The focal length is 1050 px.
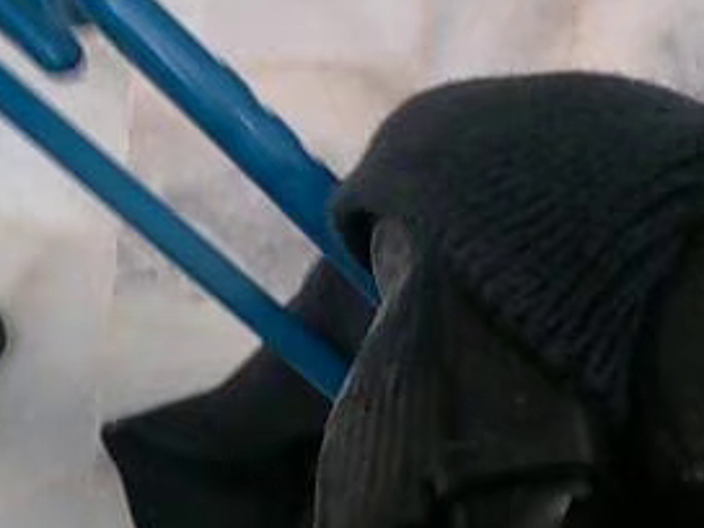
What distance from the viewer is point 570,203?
0.072m

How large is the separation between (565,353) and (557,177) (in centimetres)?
1.4

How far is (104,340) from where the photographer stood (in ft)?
2.833

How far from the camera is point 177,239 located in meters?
0.230

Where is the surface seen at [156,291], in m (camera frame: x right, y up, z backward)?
(-0.156, -0.022, -0.880)

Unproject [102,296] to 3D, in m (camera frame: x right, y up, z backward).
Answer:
(-0.198, -0.026, -0.875)

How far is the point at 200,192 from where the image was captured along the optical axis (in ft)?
2.987

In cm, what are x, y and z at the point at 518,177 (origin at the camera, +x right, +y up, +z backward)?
(1.2, 0.6, -7.6)

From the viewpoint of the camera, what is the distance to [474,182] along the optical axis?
0.254 ft

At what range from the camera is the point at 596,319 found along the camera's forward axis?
2.67 inches

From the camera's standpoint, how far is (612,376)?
6.8 centimetres

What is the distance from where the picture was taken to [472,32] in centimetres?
97.9

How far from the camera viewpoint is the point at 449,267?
0.074 metres
